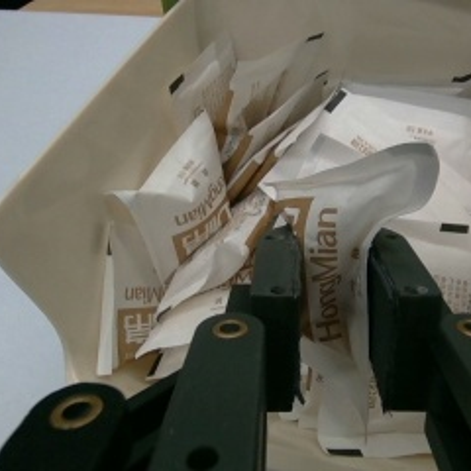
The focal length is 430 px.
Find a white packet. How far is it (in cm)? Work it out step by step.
Pixel: (179, 210)
Edges: (157, 166), (214, 231)
Size in the image = √((214 − 157)² + (231 − 166)²) = 86 px
Actual size ≈ 3.2 cm
Depth = focal length × actual size ÷ size in the image = 430 × 3.2 ÷ 86 = 16.0 cm
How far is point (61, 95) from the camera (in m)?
0.367
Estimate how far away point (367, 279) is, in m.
0.095
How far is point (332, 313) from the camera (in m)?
0.100
